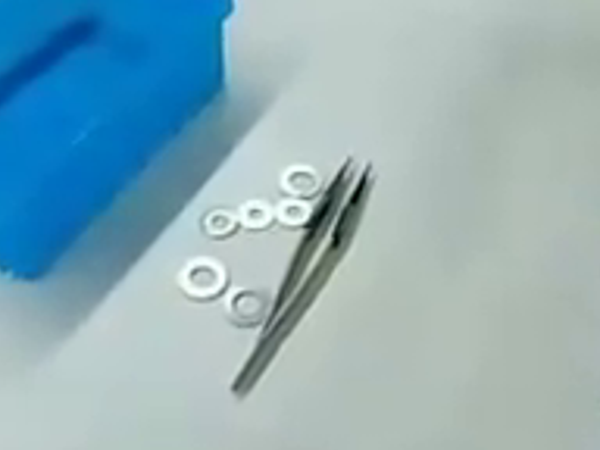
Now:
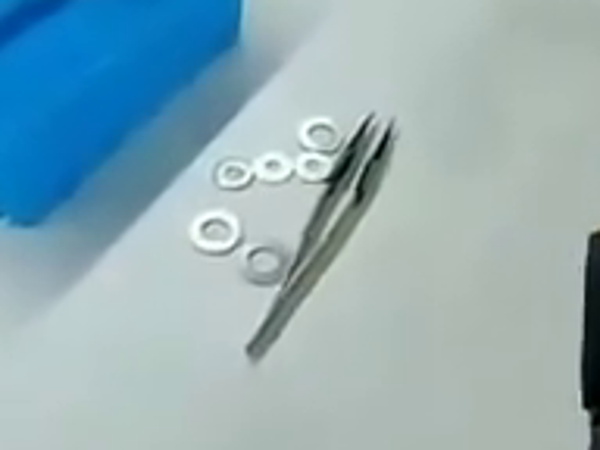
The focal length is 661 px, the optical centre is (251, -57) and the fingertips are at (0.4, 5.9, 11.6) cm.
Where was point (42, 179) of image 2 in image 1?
[41, 235]
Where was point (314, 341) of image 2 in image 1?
[301, 378]
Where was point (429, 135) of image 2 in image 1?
[414, 180]
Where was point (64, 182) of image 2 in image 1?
[61, 237]
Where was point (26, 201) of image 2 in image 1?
[27, 256]
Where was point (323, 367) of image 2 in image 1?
[312, 403]
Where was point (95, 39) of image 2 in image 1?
[85, 99]
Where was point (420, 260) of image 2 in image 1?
[399, 300]
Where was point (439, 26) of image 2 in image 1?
[420, 67]
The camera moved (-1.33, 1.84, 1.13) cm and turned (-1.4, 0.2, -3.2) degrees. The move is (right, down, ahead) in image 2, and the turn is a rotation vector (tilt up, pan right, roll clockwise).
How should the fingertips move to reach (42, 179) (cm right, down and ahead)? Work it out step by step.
Match in image 1: (41, 235)
Lens distortion: too large to triangulate
Estimated depth: about 21.7 cm
Right of the camera: about -7.5 cm
Down from the camera: about 8.5 cm
From the fingertips = (right, down, depth) - fingertips = (-7.5, 8.5, 21.7) - (0.4, 5.9, 11.6) = (-7.9, 2.6, 10.1) cm
Between the fingers? no
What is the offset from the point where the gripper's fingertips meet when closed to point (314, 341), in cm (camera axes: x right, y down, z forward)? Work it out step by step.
Match in image 1: (301, 378)
Lens distortion: too large to triangulate
Estimated depth: about 18.5 cm
Right of the camera: about 2.0 cm
Down from the camera: about 12.9 cm
From the fingertips = (right, down, depth) - fingertips = (2.0, 12.9, 18.5) - (0.4, 5.9, 11.6) = (1.6, 7.0, 6.9) cm
Between the fingers? no
